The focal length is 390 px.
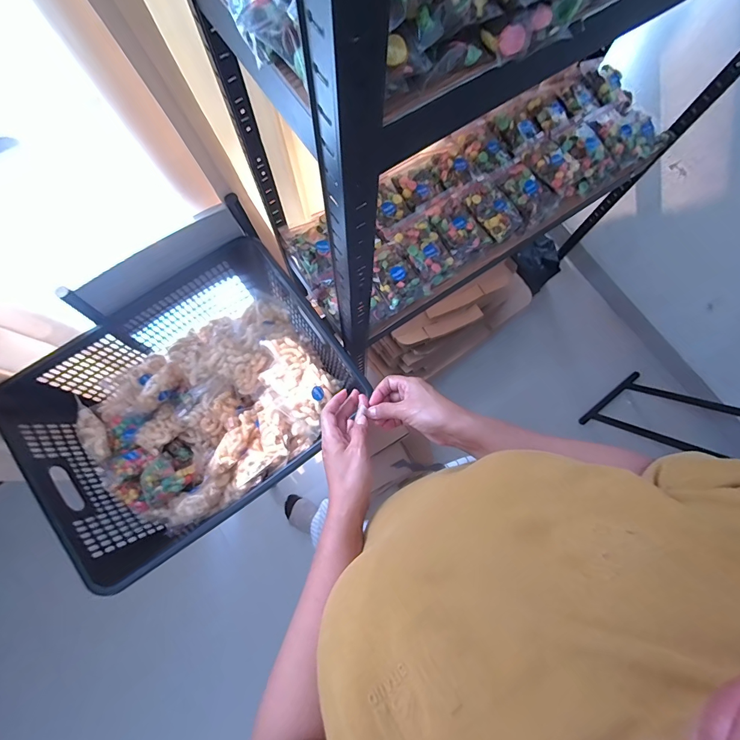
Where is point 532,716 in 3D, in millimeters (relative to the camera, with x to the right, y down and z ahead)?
(74, 156, 176)

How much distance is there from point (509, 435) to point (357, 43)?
0.372 m

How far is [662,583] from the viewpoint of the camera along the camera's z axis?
197mm

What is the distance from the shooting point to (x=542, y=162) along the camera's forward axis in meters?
0.798

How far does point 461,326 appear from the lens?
3.893ft

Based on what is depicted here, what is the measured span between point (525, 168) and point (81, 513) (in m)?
1.057

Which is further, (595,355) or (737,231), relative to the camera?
(595,355)

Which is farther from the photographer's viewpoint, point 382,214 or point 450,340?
point 450,340

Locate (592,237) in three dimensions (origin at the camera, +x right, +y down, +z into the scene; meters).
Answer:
(0.733, -0.436, 1.288)

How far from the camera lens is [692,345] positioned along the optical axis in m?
1.224

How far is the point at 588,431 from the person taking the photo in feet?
4.253

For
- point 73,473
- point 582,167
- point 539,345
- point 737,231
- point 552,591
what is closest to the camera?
point 552,591

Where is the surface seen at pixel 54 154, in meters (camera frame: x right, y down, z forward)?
(-0.473, -0.322, 0.585)

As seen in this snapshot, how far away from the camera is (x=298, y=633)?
1.175ft

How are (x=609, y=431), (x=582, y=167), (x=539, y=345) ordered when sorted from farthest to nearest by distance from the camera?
1. (x=539, y=345)
2. (x=609, y=431)
3. (x=582, y=167)

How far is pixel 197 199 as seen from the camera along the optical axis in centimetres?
66.0

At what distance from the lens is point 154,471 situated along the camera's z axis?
749 millimetres

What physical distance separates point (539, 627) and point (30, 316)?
0.762 meters

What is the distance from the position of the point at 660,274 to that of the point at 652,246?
0.302 ft

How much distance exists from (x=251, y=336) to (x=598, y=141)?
82.1 cm

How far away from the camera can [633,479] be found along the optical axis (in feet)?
0.845

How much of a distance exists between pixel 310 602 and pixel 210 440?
1.807 ft

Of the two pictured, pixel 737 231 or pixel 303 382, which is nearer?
pixel 303 382
